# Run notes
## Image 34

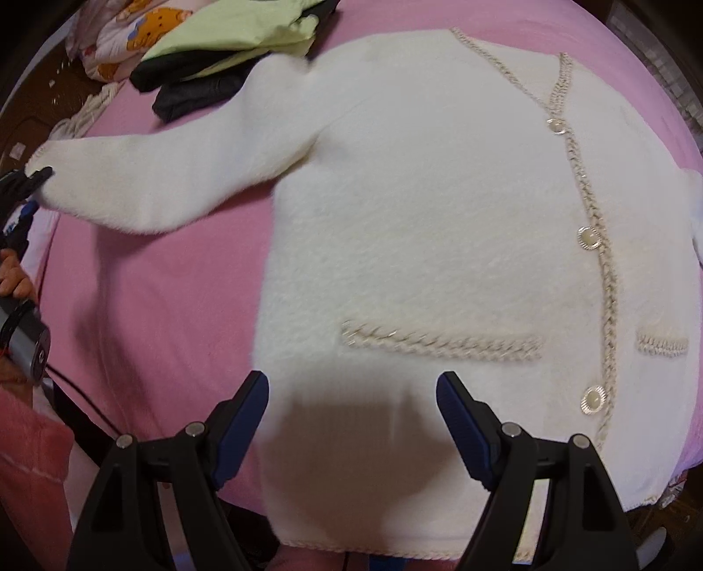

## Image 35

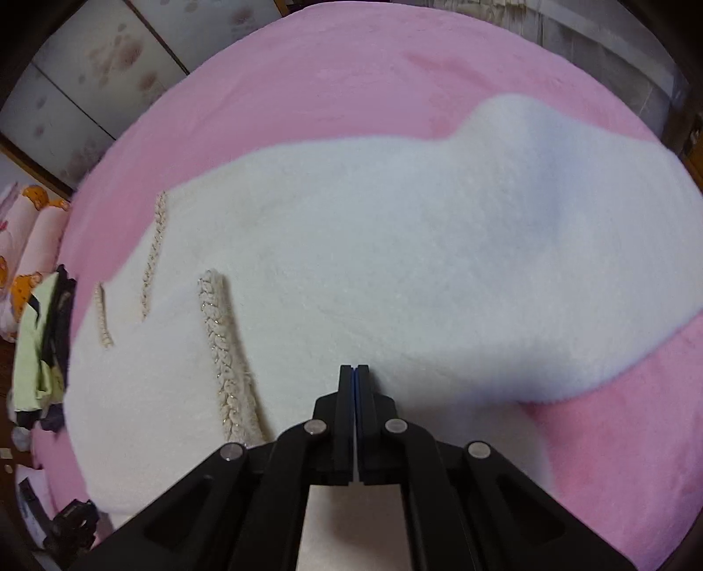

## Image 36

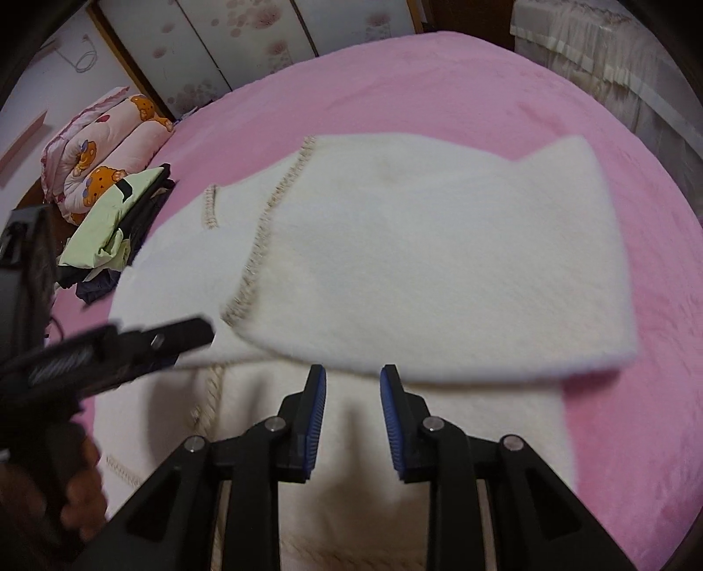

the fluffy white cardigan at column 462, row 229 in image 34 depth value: 6.7 in
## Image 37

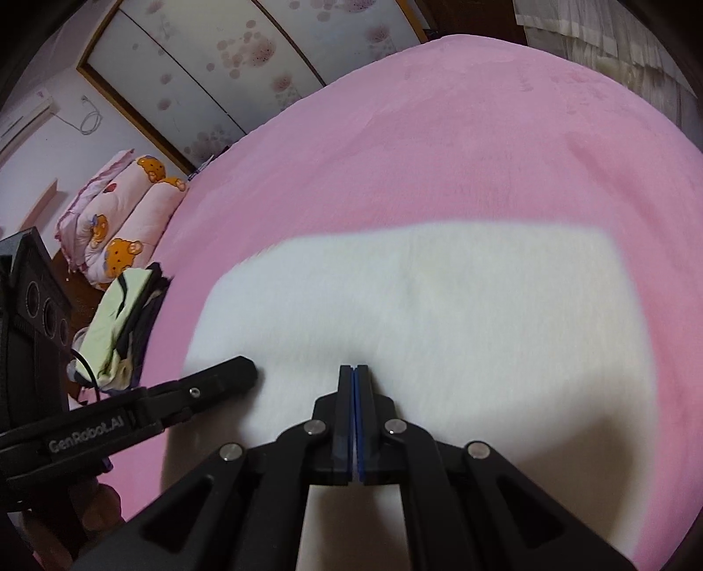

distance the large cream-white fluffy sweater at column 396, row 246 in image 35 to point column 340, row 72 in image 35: 10.4 in
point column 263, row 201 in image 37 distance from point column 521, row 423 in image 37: 18.0 in
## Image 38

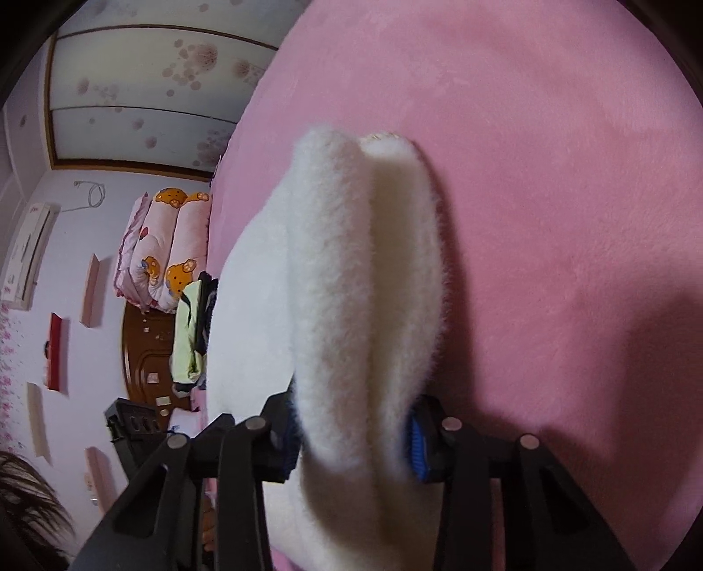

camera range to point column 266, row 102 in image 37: 57.5 in
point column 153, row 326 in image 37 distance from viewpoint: 17.7 in
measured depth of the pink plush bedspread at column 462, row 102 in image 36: 11.7 in
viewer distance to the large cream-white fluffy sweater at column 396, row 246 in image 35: 5.4 in
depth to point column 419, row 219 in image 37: 8.3 in
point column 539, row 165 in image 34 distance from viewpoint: 6.2 in
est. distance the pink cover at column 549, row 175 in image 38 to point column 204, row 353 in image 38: 27.8 in
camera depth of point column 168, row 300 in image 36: 10.0 in
